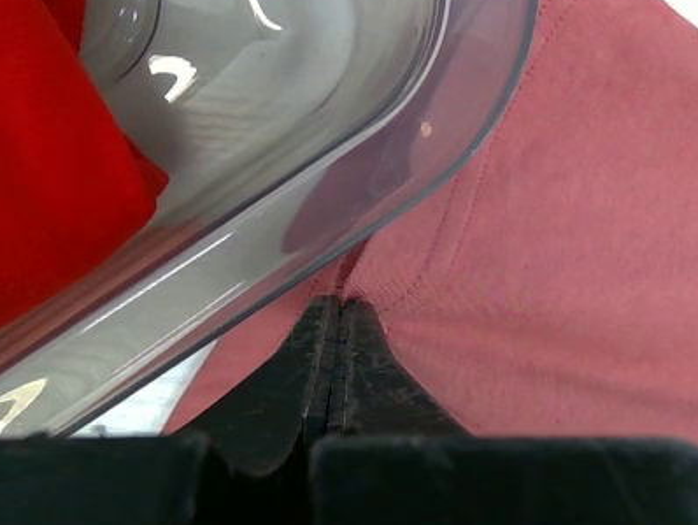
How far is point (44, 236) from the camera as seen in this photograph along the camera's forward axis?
154 mm

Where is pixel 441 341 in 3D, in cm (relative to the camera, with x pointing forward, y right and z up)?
(20.0, 2.7, -2.3)

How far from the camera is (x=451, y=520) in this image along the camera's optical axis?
32mm

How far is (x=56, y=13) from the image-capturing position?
17.4cm

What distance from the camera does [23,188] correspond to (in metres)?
0.15

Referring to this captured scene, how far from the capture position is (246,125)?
0.20 m

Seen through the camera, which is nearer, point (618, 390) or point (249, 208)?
point (249, 208)

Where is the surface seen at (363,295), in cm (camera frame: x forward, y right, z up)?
(19.4, 0.4, -0.9)

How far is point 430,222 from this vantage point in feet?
0.64

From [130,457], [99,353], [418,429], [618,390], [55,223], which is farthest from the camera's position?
[618,390]

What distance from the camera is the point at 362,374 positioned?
0.324 feet

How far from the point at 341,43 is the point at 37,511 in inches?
6.67

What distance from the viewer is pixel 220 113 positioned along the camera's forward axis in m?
0.19

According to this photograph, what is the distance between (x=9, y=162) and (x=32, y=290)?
0.03 m

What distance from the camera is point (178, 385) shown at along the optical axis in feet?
0.68

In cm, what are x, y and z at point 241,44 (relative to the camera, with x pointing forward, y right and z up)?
(19.1, -3.0, 6.1)

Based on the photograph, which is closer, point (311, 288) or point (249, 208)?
point (249, 208)

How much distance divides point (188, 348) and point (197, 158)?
8.8 centimetres

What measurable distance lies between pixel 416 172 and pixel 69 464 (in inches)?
3.67

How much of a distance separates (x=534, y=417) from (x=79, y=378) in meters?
0.14

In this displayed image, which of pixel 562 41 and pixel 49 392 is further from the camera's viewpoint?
pixel 562 41

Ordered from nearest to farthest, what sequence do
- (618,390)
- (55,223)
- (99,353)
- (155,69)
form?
1. (99,353)
2. (55,223)
3. (155,69)
4. (618,390)

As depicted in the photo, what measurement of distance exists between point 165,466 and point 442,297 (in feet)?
0.55
